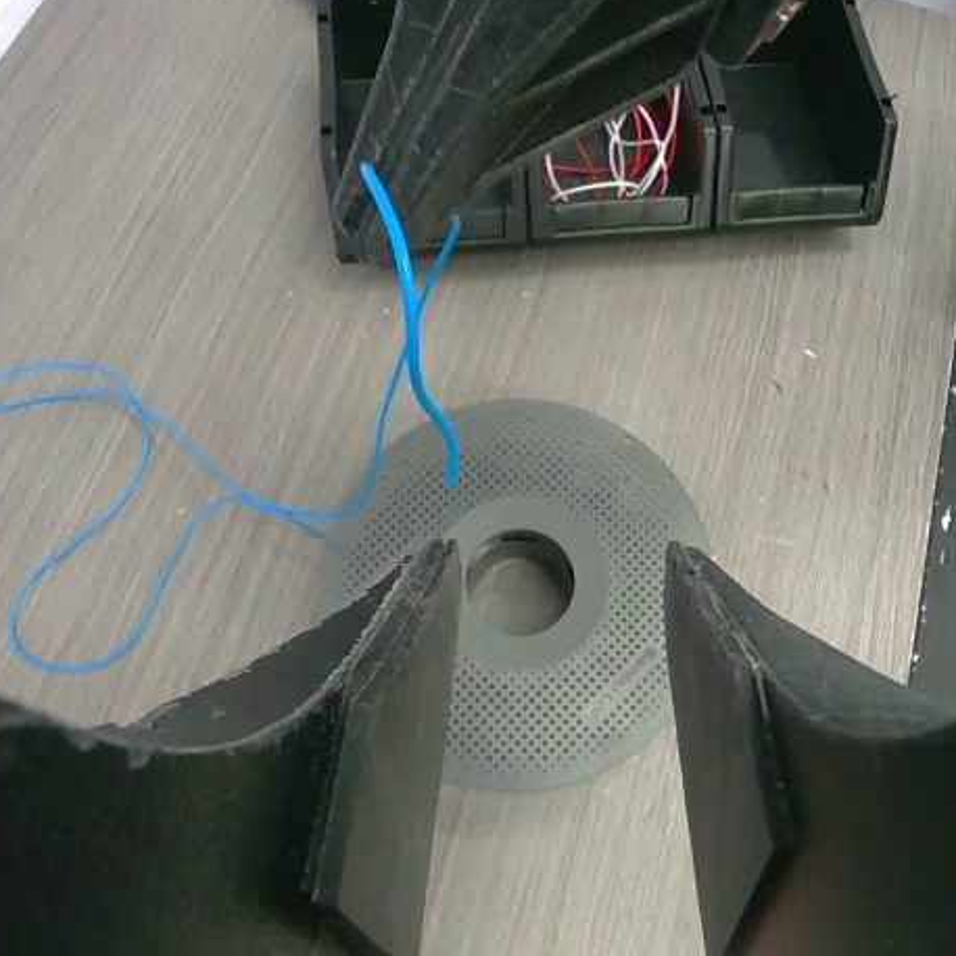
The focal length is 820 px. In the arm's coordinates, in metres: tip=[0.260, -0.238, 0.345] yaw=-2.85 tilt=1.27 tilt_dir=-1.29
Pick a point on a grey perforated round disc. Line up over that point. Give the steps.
Grey perforated round disc: pixel (560, 704)
Where the gripper would land: (539, 705)
Error right in the image ≈ 0.011 m
Error up in the image ≈ 0.001 m
Image right, in the arm's axes = (cos(yaw), sin(yaw)) = (cos(-2.85), sin(-2.85)) = (-0.958, -0.287)
Image up, in the arm's axes = (-sin(yaw), cos(yaw)) = (0.287, -0.958)
Move = error right × image right + error up × image up = 0.011 × (-0.958, -0.287) + 0.001 × (0.287, -0.958) = (-0.010, -0.004) m
Target = tip + move = (0.260, -0.238) + (-0.010, -0.004) = (0.250, -0.242) m
Distance to move = √((-0.010)² + (-0.004)²) = 0.011 m
Lined up before the move (within 0.02 m)? 0.011 < 0.02, so yes
